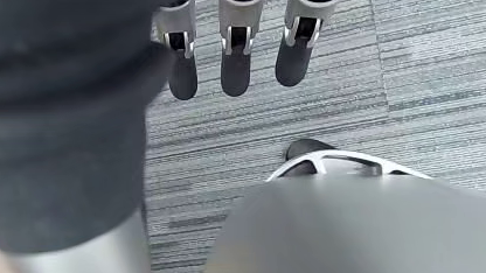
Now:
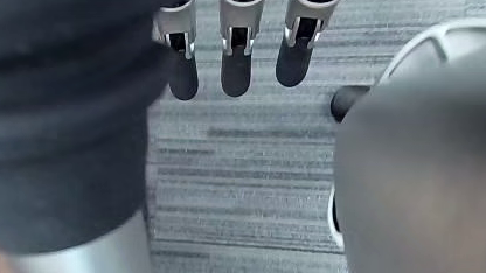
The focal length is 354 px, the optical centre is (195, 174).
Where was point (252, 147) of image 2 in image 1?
[212, 231]
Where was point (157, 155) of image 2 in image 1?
hidden
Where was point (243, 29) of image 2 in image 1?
on the gripper
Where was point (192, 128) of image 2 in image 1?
[152, 222]
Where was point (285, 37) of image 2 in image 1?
on the gripper
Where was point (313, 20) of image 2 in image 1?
on the gripper
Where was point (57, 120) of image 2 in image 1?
on the gripper
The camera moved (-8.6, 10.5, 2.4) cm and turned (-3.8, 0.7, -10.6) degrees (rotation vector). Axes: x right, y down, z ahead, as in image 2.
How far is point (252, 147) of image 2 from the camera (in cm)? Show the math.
In image 1: (212, 231)
Lens distortion: small
Without the rotation = (212, 231) rotated by (3.8, -0.7, 10.6) degrees = (199, 209)
Parallax in y = 209 - 147 = 62 px
Pixels from centre = 209 - 174 = 35 px
Depth = (focal length * move down - pixels from centre * move ahead) / parallax = (354 * 10.5 - 35 * 2.4) / 62 = (3717 - 84) / 62 = 3633 / 62 = 58.6 cm
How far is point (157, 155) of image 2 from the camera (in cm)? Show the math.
In image 1: hidden, so can't triangulate
Depth ≈ 61.0 cm
